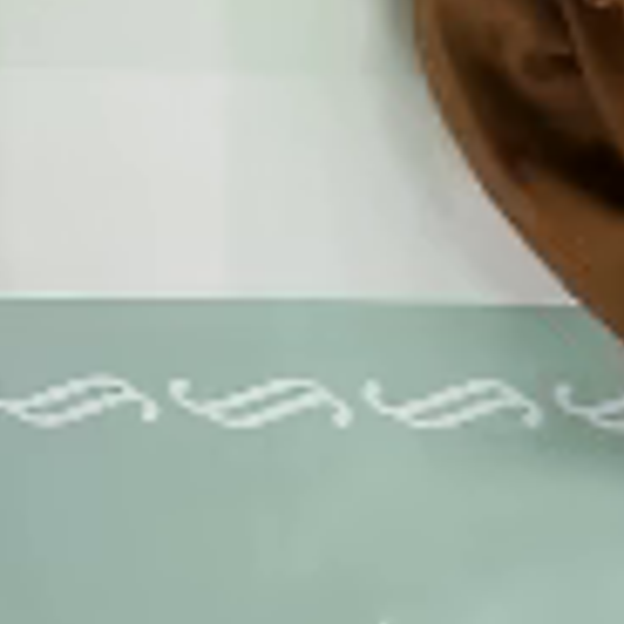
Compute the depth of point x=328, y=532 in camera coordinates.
30.2 centimetres
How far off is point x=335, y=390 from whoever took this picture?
29.7 centimetres
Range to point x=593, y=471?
30.1 centimetres
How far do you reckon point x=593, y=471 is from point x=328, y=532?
5.3 centimetres
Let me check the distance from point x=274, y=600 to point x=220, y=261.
6.8 centimetres
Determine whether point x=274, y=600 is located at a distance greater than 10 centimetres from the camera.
Yes
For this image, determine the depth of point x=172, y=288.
29.3 centimetres
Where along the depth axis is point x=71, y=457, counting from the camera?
29.8 centimetres
